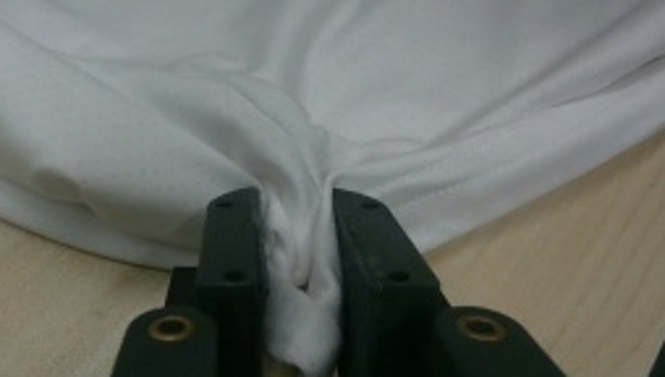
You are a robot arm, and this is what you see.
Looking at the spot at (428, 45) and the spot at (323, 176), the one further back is the spot at (428, 45).
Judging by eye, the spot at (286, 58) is one hundred sixty-five millimetres from the camera.
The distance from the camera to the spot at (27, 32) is one hundred fifty millimetres.
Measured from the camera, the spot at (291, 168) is one hundred twenty-one millimetres away.
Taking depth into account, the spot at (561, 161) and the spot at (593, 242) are twenty-three millimetres apart.
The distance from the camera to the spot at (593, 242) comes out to one hundred sixty-one millimetres.
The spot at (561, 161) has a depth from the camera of one hundred sixty-five millimetres.
